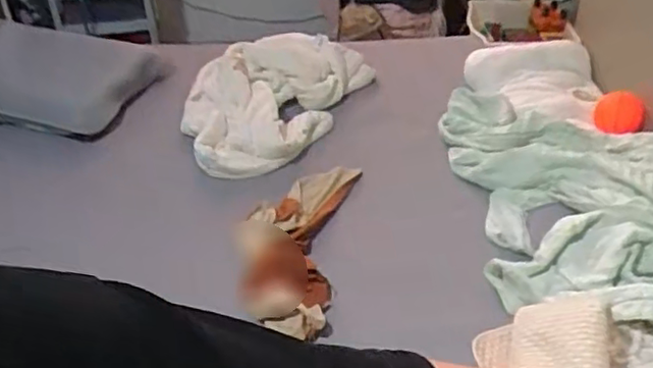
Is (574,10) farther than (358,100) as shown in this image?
Yes

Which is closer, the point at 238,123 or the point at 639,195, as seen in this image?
the point at 639,195

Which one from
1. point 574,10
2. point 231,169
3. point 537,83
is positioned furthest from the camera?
point 574,10

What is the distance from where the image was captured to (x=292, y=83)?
1.78m

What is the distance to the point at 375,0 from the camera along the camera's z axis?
263.6 centimetres

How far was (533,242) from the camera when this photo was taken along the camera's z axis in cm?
133.6

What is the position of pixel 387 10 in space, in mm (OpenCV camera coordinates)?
(246, -697, 2654)

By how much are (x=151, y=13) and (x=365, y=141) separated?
1.35 metres

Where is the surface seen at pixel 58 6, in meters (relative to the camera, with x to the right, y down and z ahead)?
(-1.070, -0.708, 2.636)

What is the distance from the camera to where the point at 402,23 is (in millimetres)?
2670

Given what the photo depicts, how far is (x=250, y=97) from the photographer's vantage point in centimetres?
166.8

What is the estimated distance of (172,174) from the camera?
1.69 m

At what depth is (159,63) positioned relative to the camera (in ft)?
6.12

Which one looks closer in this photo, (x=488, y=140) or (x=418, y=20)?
(x=488, y=140)

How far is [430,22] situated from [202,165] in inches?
54.34

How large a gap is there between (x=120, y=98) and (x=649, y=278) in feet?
4.51

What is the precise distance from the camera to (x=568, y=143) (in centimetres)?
152.7

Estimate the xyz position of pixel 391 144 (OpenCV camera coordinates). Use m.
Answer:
(0.169, -0.103, 1.708)

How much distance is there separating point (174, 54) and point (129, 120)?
268mm

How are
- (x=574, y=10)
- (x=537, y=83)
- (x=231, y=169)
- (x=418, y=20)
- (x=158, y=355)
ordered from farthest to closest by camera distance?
(x=418, y=20) > (x=574, y=10) > (x=537, y=83) > (x=231, y=169) > (x=158, y=355)

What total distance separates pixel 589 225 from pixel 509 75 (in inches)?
27.65

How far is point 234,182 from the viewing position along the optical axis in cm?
155.5

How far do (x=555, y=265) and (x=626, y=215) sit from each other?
0.16 metres
